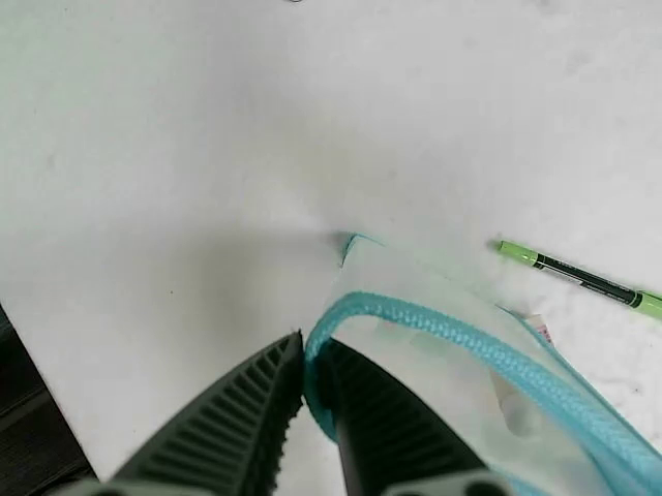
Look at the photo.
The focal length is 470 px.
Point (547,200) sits 32.1 cm from the camera.
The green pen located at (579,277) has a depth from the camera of 30.7 cm.
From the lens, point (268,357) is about 12.2 cm away.
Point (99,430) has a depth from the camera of 28.9 cm.
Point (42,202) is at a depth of 30.6 cm.
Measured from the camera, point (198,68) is 32.5 cm away.
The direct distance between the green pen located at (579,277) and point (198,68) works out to 29.3 cm.
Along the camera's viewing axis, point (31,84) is 31.7 cm out.
